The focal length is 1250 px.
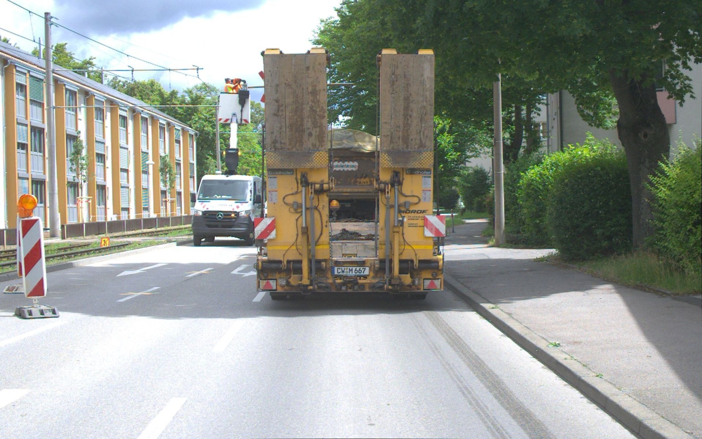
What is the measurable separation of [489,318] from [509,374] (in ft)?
17.3

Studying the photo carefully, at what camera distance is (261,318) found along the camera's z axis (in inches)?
640

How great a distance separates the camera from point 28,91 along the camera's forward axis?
62.2 m

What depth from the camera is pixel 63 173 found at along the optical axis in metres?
69.1

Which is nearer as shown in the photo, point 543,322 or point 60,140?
point 543,322

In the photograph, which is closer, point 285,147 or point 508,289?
point 285,147

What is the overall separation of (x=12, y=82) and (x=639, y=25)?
45480 millimetres

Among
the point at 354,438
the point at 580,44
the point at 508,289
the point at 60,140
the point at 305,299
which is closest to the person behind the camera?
the point at 354,438

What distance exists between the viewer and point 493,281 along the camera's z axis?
21625 millimetres

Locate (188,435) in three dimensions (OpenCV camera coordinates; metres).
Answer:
(-1.05, 1.44, 8.21)

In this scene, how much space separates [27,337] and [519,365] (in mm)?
5791

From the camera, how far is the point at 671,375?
1009cm

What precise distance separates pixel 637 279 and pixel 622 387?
9.86 meters

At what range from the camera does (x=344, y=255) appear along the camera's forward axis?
16982 millimetres

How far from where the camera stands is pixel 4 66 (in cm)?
5972

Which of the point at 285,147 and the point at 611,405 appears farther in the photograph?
the point at 285,147

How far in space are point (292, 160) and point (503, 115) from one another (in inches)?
974

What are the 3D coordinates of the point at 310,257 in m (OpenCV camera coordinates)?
(-0.50, 0.55, 16.39)

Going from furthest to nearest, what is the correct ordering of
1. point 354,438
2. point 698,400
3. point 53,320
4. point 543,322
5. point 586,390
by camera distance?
point 53,320, point 543,322, point 586,390, point 698,400, point 354,438

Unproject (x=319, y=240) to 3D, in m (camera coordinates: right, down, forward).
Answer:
(-0.38, 0.33, 16.38)

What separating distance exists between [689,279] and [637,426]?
9.13m

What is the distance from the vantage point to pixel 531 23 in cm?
2065

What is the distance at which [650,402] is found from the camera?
8.88 m
